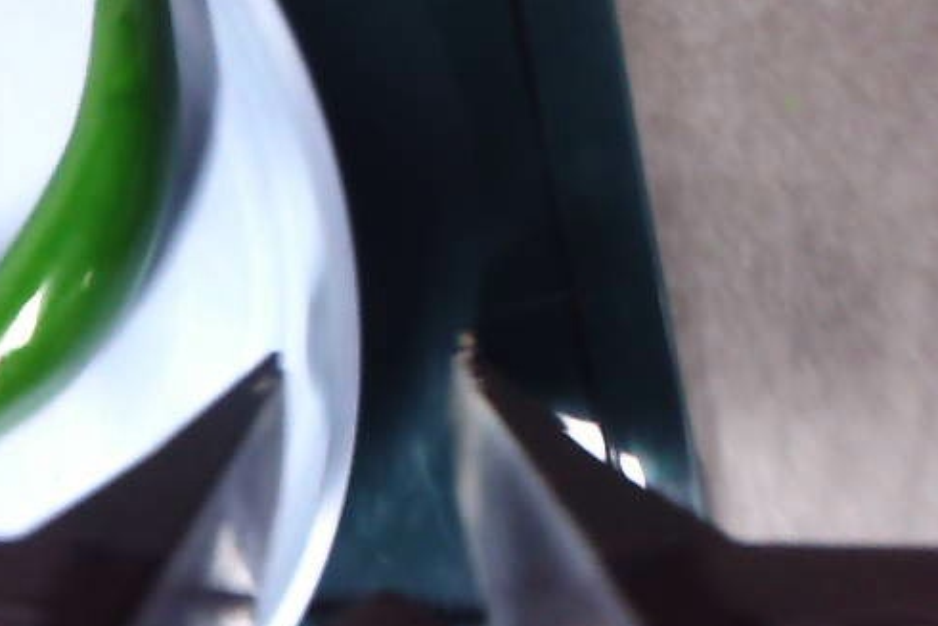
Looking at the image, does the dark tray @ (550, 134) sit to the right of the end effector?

Yes.

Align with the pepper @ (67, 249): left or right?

Pretty sure it's left.

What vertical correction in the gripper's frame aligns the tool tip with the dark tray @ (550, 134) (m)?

Shift 0.036 m up.

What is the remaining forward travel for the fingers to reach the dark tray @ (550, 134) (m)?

0.010 m along the approach axis.

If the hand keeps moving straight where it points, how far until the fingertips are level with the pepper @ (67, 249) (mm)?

Roughly 12 mm ahead of the tips.

